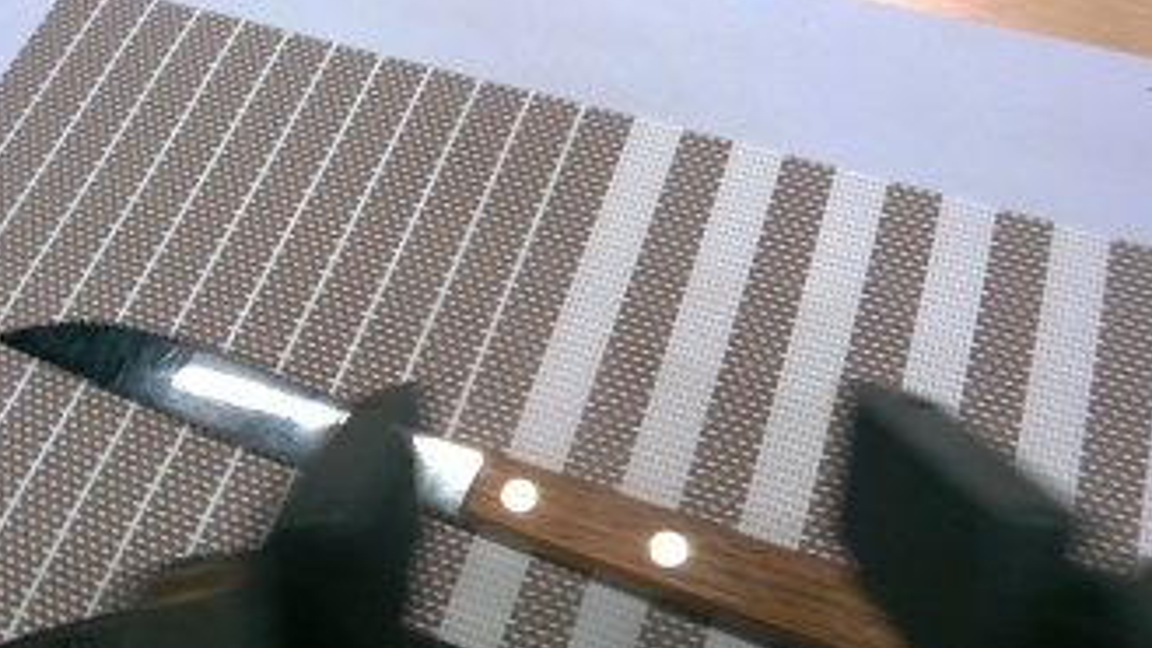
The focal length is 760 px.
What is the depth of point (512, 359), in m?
0.152
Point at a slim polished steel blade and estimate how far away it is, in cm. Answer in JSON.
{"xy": [278, 418], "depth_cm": 14.9}
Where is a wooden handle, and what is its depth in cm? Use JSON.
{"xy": [779, 593], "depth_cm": 12.4}
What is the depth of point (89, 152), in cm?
17.5
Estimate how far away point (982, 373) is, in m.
0.145
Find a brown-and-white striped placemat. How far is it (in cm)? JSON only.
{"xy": [222, 180], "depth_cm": 17.0}
